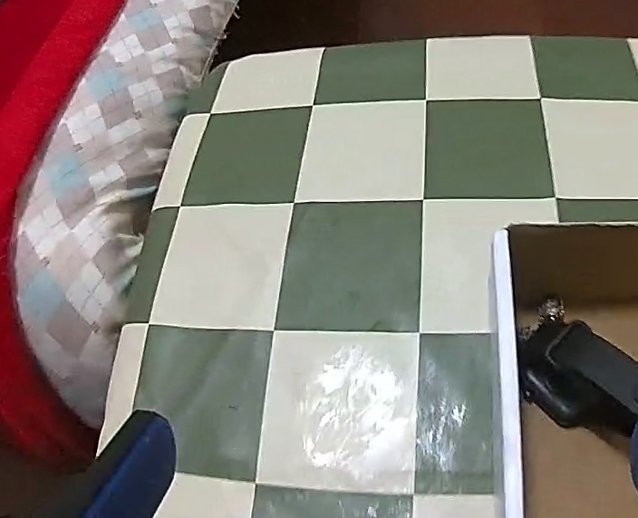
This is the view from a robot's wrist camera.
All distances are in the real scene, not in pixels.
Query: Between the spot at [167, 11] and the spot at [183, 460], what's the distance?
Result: 15.2 inches.
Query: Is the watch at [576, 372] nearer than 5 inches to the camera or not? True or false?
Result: False.
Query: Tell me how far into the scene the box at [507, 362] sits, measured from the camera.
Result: 7.1 inches.
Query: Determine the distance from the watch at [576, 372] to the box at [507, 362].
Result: 1.4 inches.
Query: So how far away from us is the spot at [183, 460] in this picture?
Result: 10.2 inches.
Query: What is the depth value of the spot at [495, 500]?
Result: 8.7 inches.
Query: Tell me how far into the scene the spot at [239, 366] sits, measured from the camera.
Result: 11.0 inches.
